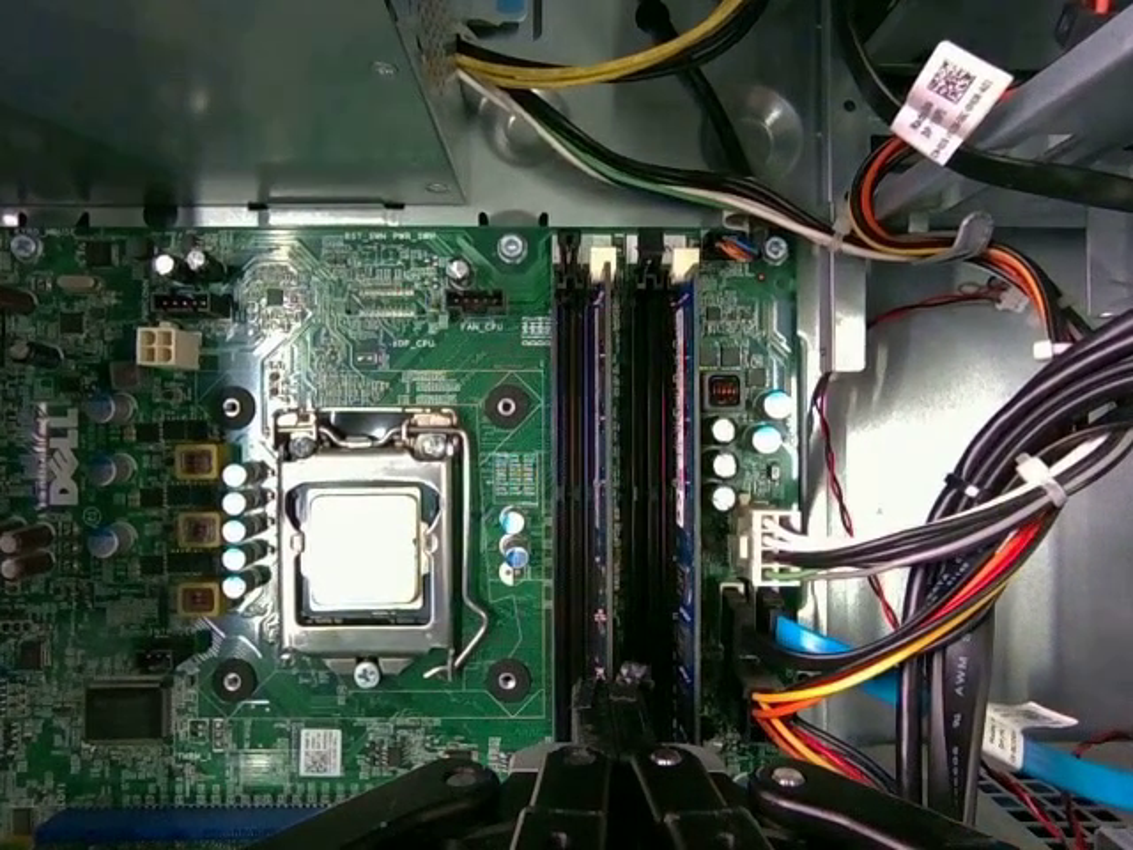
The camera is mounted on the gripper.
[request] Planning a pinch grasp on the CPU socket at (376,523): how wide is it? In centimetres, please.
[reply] About 5.0 centimetres
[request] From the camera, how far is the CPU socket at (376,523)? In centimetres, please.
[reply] About 18.7 centimetres
